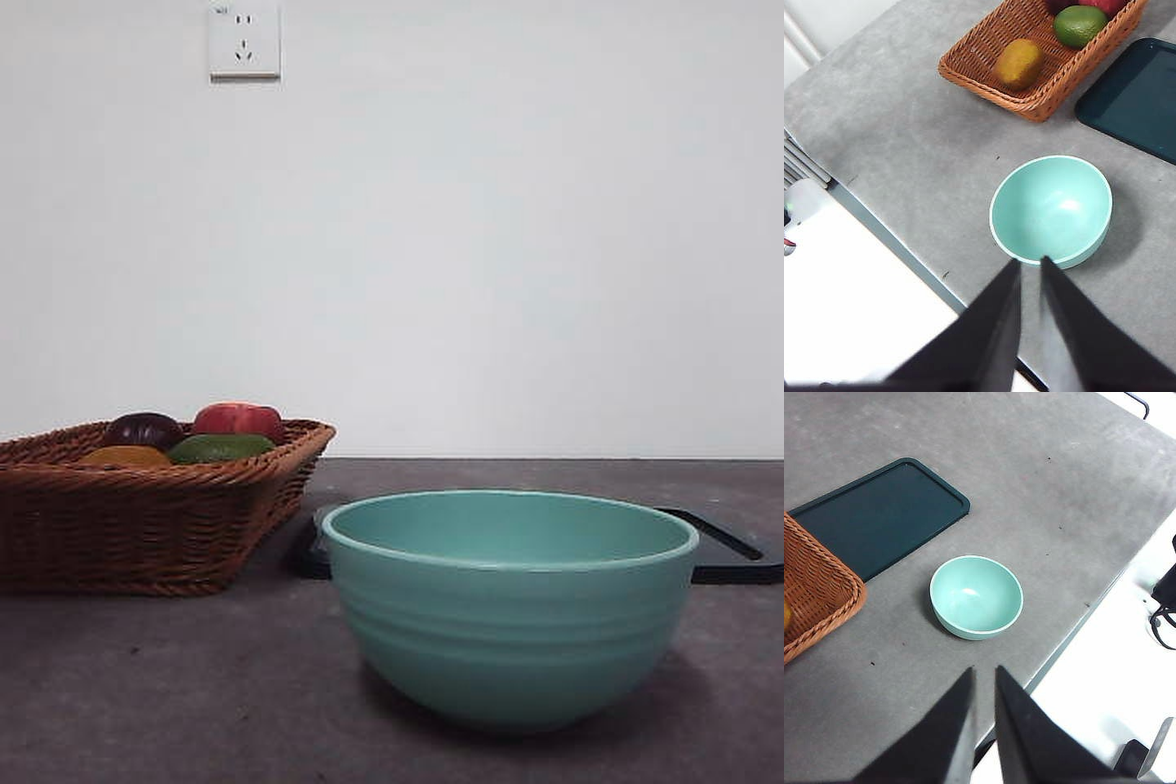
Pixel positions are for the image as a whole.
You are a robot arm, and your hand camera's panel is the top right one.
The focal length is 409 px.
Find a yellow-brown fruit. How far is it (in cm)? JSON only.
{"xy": [1020, 64], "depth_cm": 52.2}
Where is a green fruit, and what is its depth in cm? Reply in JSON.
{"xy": [1080, 25], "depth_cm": 53.6}
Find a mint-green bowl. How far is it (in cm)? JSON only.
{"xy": [1050, 209], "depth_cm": 43.0}
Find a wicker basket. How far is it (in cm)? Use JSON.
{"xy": [976, 57], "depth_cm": 59.0}
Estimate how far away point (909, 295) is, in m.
0.435
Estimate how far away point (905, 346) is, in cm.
40.3
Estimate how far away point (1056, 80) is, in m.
0.480
